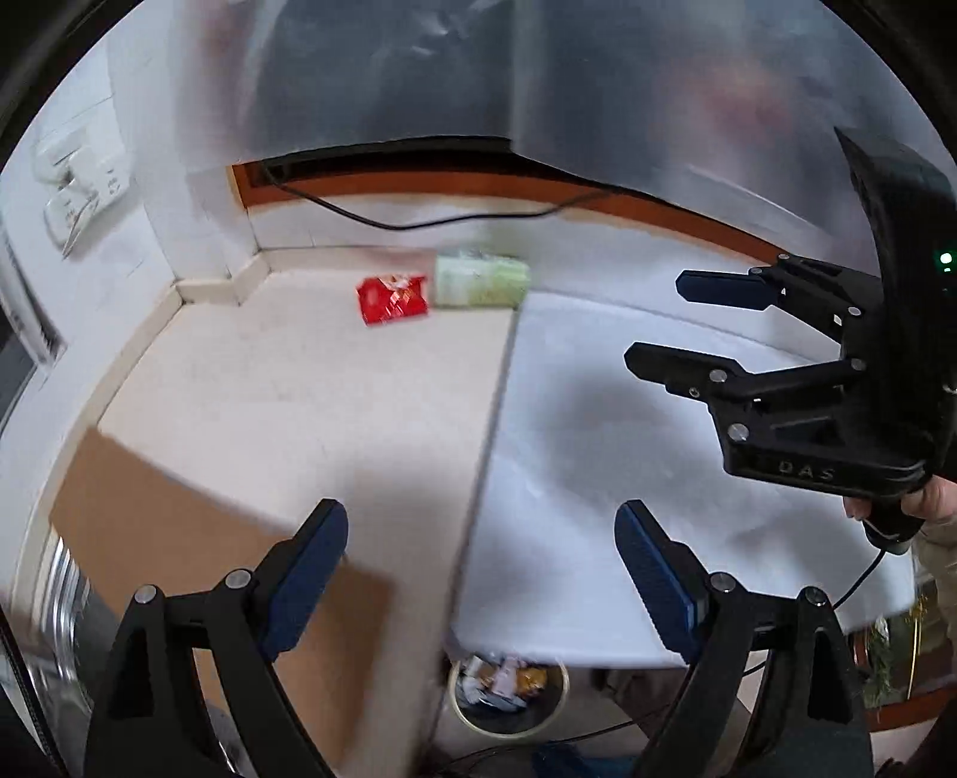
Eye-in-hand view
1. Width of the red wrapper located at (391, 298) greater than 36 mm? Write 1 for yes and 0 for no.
1
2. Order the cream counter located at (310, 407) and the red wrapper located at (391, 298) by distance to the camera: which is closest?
The cream counter, it seems.
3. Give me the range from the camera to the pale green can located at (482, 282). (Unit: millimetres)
Close to 375 mm.
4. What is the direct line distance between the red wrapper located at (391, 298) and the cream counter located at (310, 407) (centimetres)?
I'd say 15.7 cm.
